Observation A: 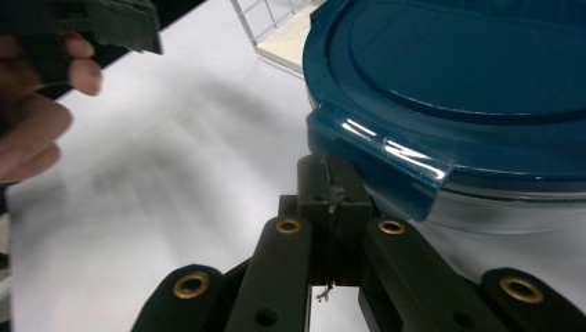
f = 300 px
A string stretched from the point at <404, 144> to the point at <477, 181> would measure 0.02 m.
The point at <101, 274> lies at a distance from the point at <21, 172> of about 0.08 m.
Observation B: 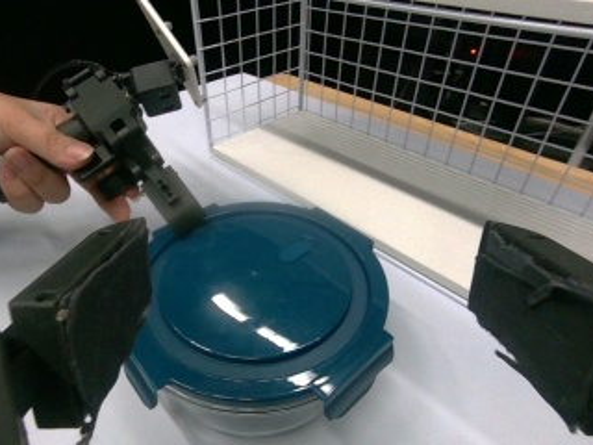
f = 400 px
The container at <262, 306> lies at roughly 0.21 m from the camera.
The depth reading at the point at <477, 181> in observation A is 0.08 m.
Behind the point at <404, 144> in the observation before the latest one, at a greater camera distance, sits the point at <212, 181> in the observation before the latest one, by 0.13 m.
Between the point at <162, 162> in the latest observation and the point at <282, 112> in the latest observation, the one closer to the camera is the point at <162, 162> in the latest observation.
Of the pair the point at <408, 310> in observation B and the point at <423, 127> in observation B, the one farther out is the point at <423, 127> in observation B.
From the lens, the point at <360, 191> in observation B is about 0.40 m away.
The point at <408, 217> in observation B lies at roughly 0.37 m from the camera.
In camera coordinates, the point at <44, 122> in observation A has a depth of 0.18 m.
